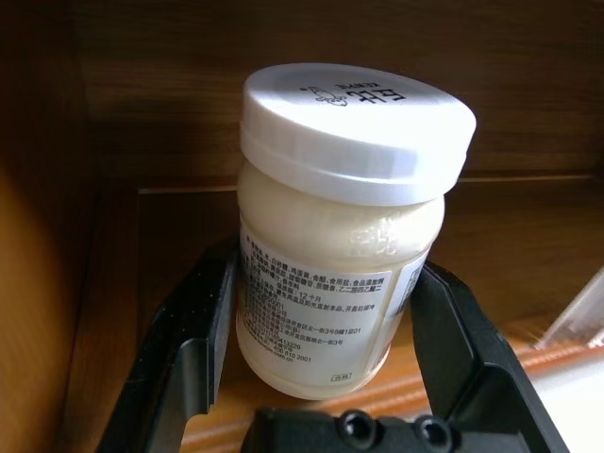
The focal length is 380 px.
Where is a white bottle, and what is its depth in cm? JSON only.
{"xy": [355, 150], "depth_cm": 6.4}
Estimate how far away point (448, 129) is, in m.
0.071
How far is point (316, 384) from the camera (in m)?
0.101
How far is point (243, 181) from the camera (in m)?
0.085
